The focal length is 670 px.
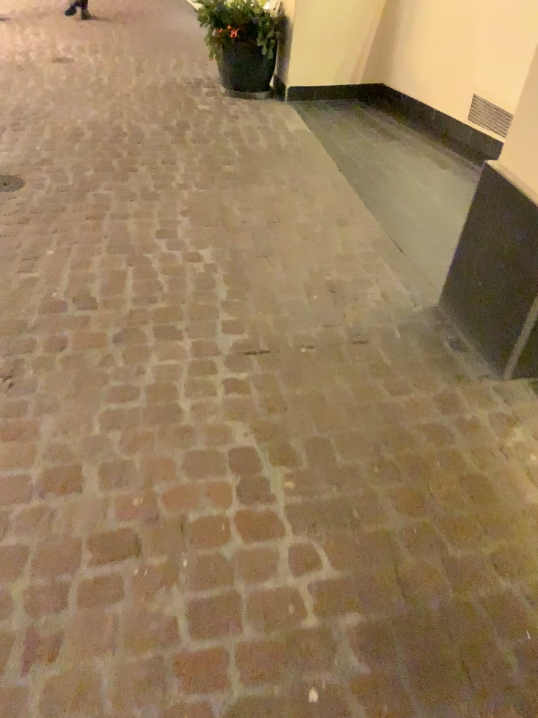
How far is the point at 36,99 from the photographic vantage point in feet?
14.1

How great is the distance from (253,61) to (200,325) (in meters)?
3.04

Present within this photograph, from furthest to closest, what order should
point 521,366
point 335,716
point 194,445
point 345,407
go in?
point 521,366
point 345,407
point 194,445
point 335,716

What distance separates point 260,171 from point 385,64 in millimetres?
1769

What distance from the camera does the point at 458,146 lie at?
394 cm

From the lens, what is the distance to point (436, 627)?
1.34m

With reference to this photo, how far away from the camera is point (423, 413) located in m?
1.90

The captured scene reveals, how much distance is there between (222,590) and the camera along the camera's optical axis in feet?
4.51

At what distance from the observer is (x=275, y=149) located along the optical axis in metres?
3.78

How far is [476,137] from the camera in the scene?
3919 mm

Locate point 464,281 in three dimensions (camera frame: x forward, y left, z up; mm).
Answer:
(2228, -652, 257)

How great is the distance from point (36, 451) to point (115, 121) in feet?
9.47

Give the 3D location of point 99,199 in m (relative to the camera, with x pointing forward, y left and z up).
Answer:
(3.02, 0.76, 0.71)

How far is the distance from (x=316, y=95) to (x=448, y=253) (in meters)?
2.45

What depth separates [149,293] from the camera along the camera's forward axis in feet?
7.72

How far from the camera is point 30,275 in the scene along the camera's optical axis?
2.43 meters

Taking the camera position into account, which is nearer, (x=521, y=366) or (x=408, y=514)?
(x=408, y=514)

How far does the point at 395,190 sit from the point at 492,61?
1019 mm

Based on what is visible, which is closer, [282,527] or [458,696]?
[458,696]

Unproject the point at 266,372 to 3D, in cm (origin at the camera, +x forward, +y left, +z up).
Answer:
(200, 1, -4)

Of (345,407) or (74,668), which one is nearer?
(74,668)

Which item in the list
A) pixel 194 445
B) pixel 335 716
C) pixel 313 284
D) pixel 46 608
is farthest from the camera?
pixel 313 284

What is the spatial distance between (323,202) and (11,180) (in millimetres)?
1453
